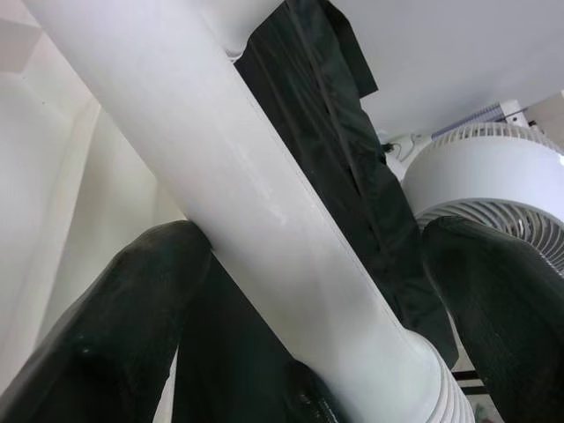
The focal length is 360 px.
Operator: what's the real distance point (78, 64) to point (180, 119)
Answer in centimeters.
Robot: 2.6 centimeters.
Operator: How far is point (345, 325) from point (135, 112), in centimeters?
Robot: 7.1 centimeters.
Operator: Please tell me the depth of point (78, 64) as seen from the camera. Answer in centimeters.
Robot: 8.0 centimeters.
